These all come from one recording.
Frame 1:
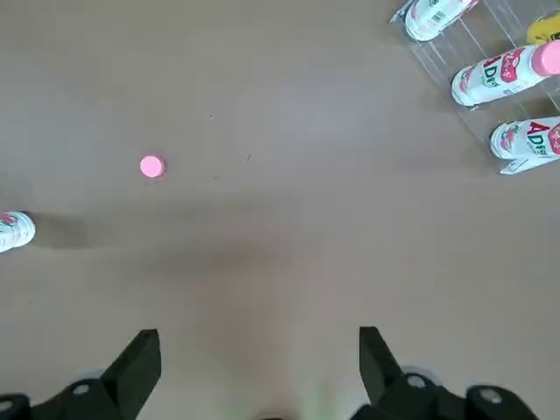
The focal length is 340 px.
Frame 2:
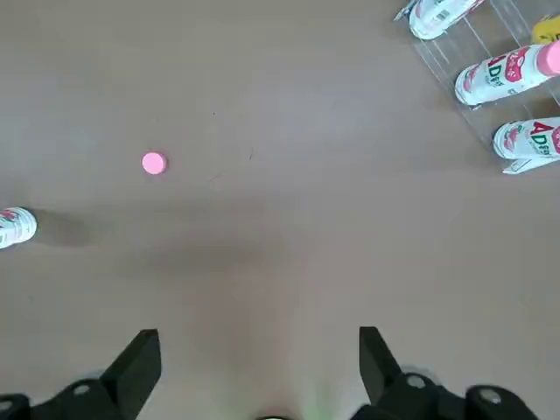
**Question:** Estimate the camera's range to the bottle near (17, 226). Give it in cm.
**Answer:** 58.8 cm

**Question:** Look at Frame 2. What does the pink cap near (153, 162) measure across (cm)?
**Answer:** 4.5 cm

